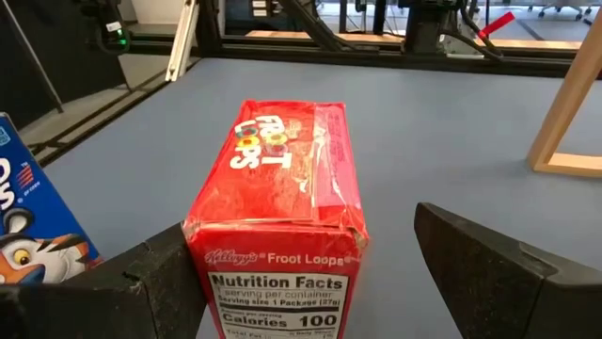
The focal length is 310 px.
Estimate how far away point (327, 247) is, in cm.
7.2
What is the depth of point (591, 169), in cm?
25.6
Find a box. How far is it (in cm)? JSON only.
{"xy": [275, 226], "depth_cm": 7.1}
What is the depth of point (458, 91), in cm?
39.9
